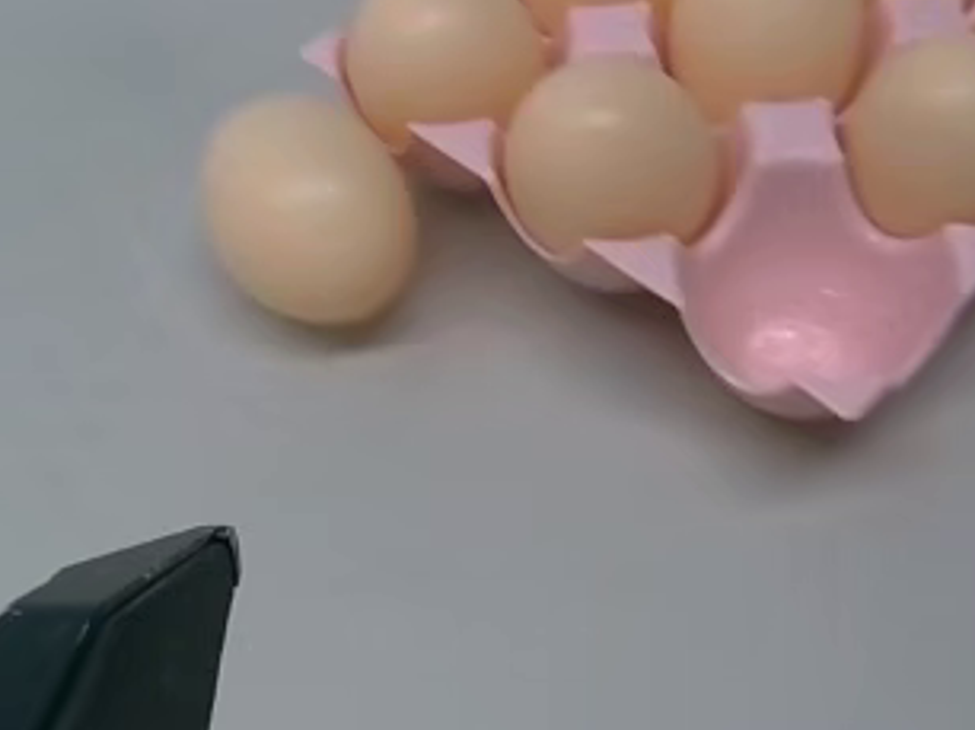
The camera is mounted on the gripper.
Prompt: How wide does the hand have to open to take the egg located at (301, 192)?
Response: About 1.5 inches

